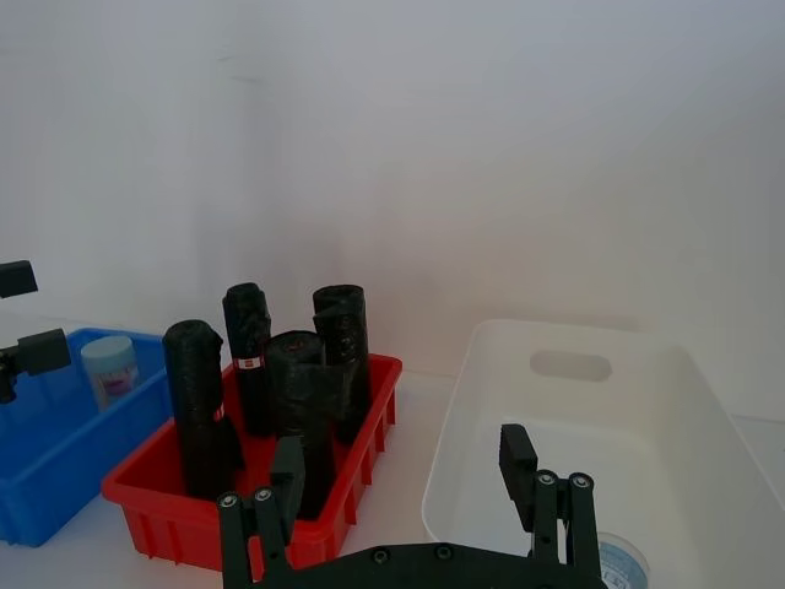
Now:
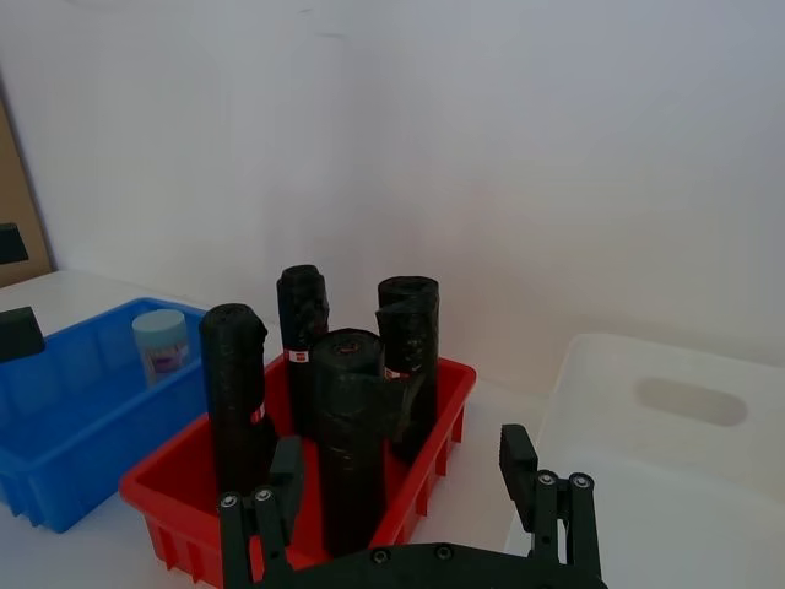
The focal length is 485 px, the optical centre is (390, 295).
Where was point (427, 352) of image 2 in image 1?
[359, 347]
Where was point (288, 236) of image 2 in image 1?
[223, 259]
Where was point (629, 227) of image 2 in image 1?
[514, 231]
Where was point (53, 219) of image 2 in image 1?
out of view
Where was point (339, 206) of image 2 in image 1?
[269, 229]
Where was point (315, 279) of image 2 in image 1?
[257, 294]
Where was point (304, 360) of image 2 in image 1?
[253, 366]
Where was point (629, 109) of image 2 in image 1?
[504, 138]
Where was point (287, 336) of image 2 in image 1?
[235, 347]
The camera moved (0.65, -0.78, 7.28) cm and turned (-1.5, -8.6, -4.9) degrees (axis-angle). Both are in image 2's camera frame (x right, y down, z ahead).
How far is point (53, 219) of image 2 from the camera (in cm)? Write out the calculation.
Same point in image 1: out of view, so can't triangulate
Depth by eye ≈ 79.6 cm
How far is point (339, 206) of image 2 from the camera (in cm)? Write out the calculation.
Same point in image 1: (269, 229)
Lens distortion: small
Without the rotation = (269, 229) rotated by (1.5, 8.6, 4.9) degrees = (350, 211)
Shift in x = 350 - 339 = 11 px
Pixels from centre = 350 - 390 = -40 px
Depth = (focal length × move right - pixels from centre × move ahead) / shift = (485 × 0.65 - (-40) × 7.28) / 11 = (315.25 - (-291.2)) / 11 = 606.45 / 11 = 55.1 cm
